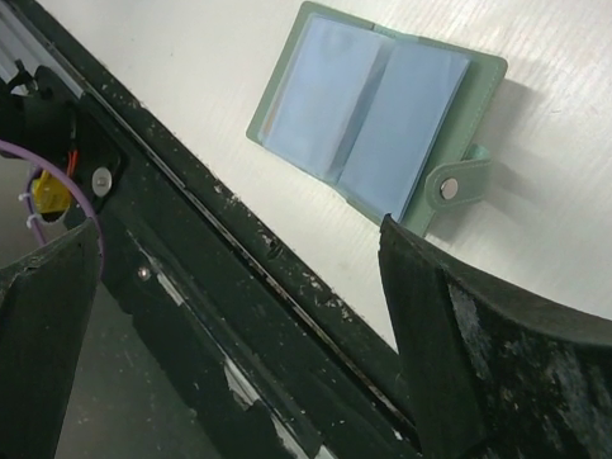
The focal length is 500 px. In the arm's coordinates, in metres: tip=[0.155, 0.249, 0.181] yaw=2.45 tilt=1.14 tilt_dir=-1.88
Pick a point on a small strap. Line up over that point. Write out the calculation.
Small strap: at (452, 185)
Going straight down, the gripper lands at: (434, 234)
Offset right in the picture ≈ 0.029 m
Offset up in the picture ≈ 0.021 m
Picture right, in the arm's axes = (cos(yaw), sin(yaw)) = (cos(2.45), sin(2.45)) = (-0.770, 0.638)
Picture up, in the arm's axes = (-sin(yaw), cos(yaw)) = (-0.638, -0.770)
Move = offset right * picture right + offset up * picture up = 0.029 * (-0.770, 0.638) + 0.021 * (-0.638, -0.770) = (-0.036, 0.002) m
New position = tip + move = (0.155, 0.249) + (-0.036, 0.002) = (0.119, 0.251) m
Distance to move = sqrt((-0.036)^2 + 0.002^2) = 0.036 m
Lined up before moving (within 0.02 m)? 0.036 >= 0.02, so no
